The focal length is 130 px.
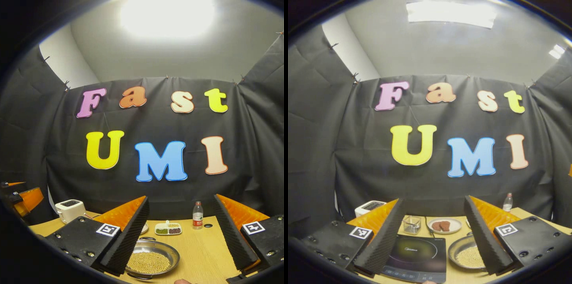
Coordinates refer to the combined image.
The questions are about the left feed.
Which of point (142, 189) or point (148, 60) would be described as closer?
point (142, 189)

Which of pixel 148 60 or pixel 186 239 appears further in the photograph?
pixel 148 60

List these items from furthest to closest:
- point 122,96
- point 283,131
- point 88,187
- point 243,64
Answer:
point 243,64 → point 122,96 → point 88,187 → point 283,131

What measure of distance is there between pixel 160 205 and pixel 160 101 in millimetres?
896

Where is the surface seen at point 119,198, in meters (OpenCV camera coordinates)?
(-0.193, 0.463, 0.841)

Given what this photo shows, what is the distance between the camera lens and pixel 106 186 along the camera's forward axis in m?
0.88

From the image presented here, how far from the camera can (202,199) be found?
70.5 centimetres

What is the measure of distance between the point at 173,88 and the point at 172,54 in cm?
165.2

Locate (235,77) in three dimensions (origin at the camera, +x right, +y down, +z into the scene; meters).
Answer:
(1.944, -1.741, 1.914)

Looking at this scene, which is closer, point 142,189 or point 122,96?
point 142,189

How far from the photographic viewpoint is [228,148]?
74.4 cm

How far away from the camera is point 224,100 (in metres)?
0.86

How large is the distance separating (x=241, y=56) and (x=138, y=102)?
7.728 feet

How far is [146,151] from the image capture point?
0.88m

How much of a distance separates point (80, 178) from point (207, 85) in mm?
1438

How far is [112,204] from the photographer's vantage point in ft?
2.77

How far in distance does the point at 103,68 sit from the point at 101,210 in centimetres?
290.0

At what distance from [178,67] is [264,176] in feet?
8.77

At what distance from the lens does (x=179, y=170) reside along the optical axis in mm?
793

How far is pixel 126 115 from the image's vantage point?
98.6cm

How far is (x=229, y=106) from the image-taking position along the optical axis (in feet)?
2.73

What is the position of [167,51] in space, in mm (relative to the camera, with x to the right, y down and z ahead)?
(299, -1968, 1798)

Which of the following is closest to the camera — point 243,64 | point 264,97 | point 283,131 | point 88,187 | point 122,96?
point 283,131
